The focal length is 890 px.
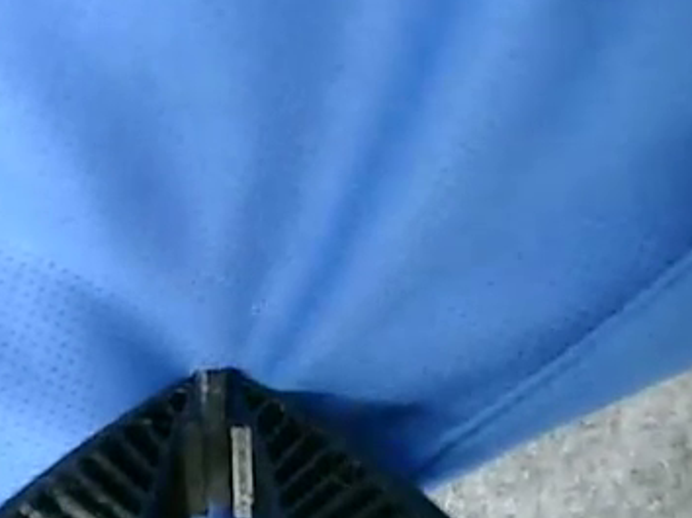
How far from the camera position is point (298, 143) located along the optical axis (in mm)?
123

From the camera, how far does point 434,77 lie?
120 mm

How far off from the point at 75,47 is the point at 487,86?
55 mm

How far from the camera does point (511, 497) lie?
13.6 centimetres

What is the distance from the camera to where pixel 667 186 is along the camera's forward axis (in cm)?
12.4

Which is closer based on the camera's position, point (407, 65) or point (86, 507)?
point (86, 507)

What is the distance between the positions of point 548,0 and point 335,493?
67 millimetres

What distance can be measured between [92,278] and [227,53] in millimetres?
37

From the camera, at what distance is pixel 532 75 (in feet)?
0.393

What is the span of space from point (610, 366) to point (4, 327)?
85mm

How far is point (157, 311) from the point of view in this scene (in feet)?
0.415

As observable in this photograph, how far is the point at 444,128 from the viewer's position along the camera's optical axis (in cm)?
12.1

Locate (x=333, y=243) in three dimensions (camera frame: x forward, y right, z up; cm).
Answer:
(12.5, -0.2, 0.2)

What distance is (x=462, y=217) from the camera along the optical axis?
0.405ft

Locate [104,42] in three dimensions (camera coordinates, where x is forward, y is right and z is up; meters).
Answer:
(0.116, -0.032, 0.029)

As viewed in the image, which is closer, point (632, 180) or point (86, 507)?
point (86, 507)

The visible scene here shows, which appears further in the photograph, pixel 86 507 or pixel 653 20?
pixel 653 20

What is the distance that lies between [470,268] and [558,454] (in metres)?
0.031

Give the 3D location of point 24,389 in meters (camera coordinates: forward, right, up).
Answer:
(0.126, -0.047, -0.019)

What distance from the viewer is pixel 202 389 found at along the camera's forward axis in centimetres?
12.2

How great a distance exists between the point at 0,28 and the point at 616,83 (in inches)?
3.20
